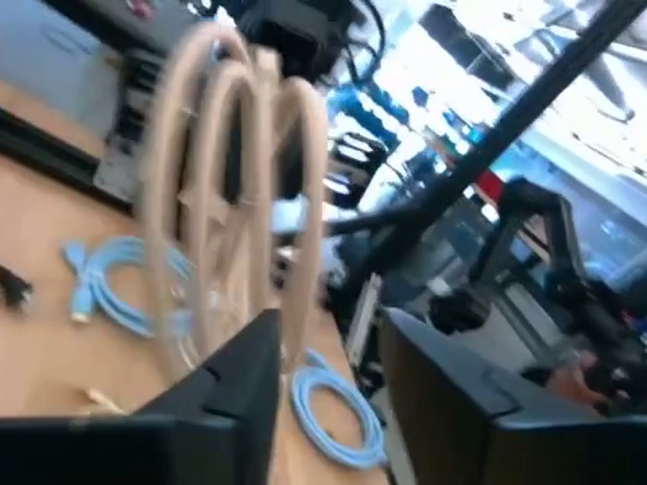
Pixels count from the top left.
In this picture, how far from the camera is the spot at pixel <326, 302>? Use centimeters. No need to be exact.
78cm
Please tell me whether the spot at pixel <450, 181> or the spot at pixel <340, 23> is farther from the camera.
the spot at pixel <450, 181>
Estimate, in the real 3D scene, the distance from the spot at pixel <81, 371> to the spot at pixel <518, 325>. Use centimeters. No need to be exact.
407cm
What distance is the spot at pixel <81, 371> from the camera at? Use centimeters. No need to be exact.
37cm
